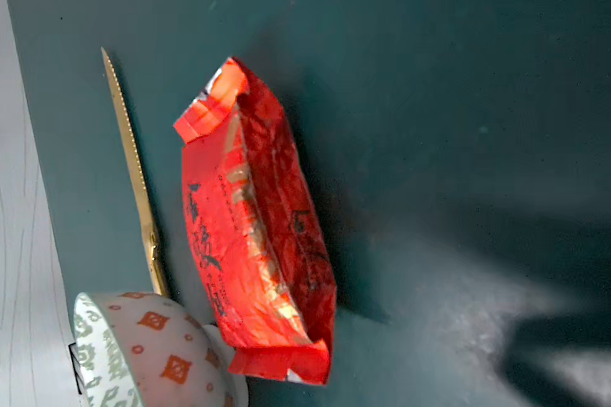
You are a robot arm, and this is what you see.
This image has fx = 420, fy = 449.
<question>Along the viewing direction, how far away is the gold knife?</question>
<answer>Seen from the camera, the gold knife lies at a depth of 10.0 inches.</answer>
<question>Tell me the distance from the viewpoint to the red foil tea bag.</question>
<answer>Relative to the camera, the red foil tea bag sits at a depth of 4.9 inches.</answer>
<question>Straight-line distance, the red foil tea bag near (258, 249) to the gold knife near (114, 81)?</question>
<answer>From the red foil tea bag near (258, 249) to the gold knife near (114, 81) it is 7.2 inches.</answer>
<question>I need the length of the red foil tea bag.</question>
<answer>The real-world length of the red foil tea bag comes to approximately 3.7 inches.</answer>
